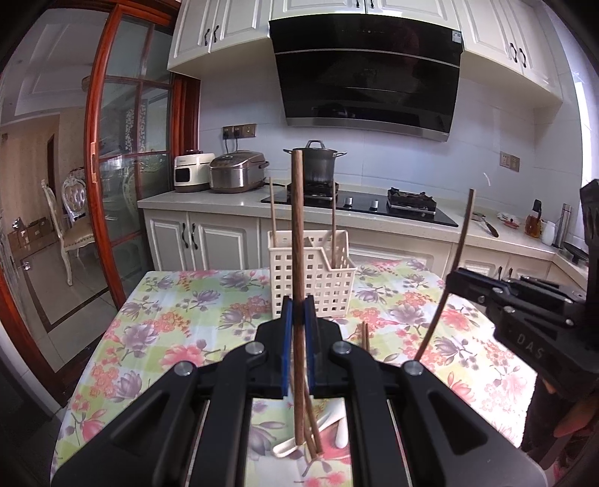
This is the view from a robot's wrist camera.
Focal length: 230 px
The distance from the floral tablecloth at x=187, y=318 to the white slotted basket at x=318, y=277 is 26 centimeters.
The brown chopstick at x=297, y=225 is at a depth of 12 centimeters.
The depth gap between the white spoon at x=341, y=439 and the farther lidded pot at x=316, y=163 is 76 centimeters.
Looking at the white slotted basket at x=318, y=277 and the range hood at x=367, y=75, the one further back is the range hood.
Along the optical axis, pixel x=429, y=216 lies beyond the floral tablecloth at x=187, y=318 by 45 centimeters.
Pixel x=328, y=130 appears at a camera distance of 121 centimeters.
